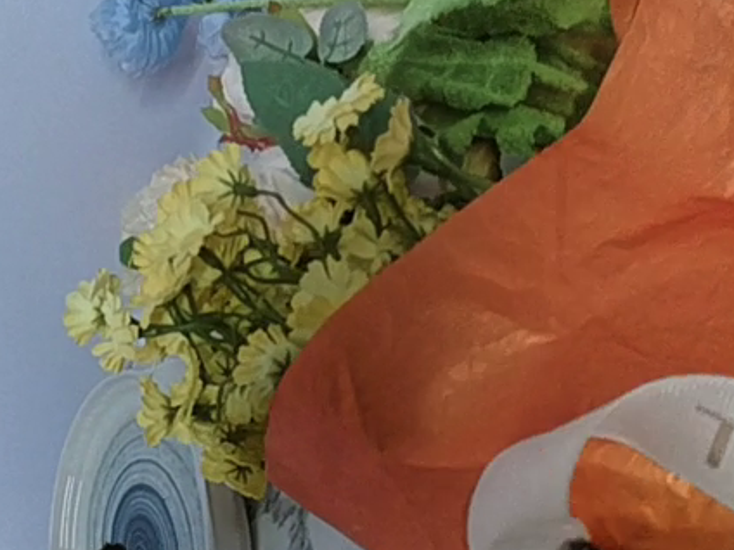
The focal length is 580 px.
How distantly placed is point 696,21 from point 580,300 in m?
0.07

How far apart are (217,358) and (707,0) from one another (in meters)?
0.15

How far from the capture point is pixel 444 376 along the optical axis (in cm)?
10.9

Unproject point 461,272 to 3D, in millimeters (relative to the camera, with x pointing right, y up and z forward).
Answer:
(19, 1, 117)

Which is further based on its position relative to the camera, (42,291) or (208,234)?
(42,291)

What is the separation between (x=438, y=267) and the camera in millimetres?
119

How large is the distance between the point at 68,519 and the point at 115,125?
0.776 ft

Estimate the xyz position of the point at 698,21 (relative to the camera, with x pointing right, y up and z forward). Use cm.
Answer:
(7.7, 5.8, 11.2)

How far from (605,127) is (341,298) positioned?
73 mm

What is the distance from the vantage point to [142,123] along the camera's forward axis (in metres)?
0.32

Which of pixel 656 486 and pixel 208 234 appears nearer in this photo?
pixel 656 486

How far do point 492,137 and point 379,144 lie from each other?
2.17 inches

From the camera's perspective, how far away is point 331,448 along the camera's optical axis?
12.1 centimetres

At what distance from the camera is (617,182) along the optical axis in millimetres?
118

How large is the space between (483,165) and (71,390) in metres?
0.30

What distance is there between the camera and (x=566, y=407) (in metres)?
0.10

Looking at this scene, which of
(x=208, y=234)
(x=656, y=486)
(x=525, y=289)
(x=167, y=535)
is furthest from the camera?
(x=167, y=535)

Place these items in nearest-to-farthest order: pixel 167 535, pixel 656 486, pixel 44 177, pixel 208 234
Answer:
1. pixel 656 486
2. pixel 208 234
3. pixel 167 535
4. pixel 44 177

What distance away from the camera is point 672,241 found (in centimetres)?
10.8

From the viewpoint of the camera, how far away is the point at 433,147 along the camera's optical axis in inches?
5.78

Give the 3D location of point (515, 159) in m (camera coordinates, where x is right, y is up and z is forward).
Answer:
(0.041, 0.031, 0.155)

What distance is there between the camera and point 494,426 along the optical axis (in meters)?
0.10

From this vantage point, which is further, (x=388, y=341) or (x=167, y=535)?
(x=167, y=535)
